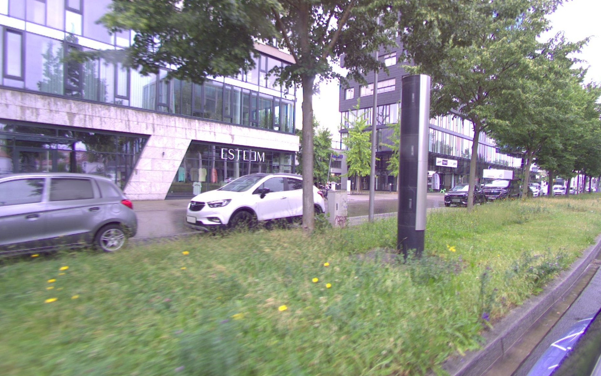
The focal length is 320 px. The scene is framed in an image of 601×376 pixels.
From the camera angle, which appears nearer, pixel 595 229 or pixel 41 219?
pixel 41 219

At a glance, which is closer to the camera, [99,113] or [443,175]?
[99,113]

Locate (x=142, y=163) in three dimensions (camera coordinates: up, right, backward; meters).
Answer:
(1.24, -8.27, -16.96)

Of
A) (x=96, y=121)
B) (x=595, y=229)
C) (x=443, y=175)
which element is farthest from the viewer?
(x=443, y=175)

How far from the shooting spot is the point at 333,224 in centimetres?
792

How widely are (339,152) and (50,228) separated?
125ft

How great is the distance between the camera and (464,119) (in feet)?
48.6

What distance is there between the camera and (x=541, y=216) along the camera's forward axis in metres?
12.9

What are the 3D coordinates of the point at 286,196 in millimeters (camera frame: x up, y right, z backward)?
(-223, -385, -8973)

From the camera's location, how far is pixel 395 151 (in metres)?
37.1

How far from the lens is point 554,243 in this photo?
7.03 metres

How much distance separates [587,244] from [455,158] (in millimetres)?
41149

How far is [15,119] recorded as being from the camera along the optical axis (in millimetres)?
13559

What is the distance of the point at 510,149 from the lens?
1201 inches

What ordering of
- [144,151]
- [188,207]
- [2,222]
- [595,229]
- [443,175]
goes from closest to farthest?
[2,222] < [188,207] < [595,229] < [144,151] < [443,175]

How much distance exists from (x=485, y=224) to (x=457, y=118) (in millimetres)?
7098

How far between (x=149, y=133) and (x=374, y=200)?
42.0 ft

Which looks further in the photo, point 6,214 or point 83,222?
point 83,222

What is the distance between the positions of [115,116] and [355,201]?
14.7 m

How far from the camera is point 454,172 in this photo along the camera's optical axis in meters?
46.6

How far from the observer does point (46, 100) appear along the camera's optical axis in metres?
14.1

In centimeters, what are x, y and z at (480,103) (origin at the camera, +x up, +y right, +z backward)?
(341, 753, -1349)

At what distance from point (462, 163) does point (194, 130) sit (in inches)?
1630
